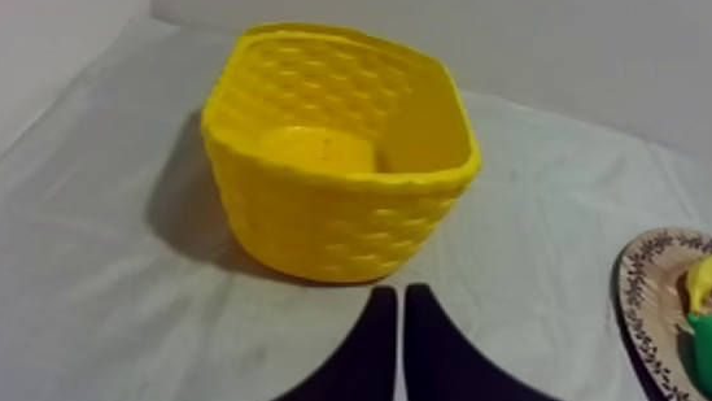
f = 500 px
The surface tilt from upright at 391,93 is 10°.
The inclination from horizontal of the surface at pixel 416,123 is 77°.
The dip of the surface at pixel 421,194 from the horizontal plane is 80°.
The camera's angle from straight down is 51°.
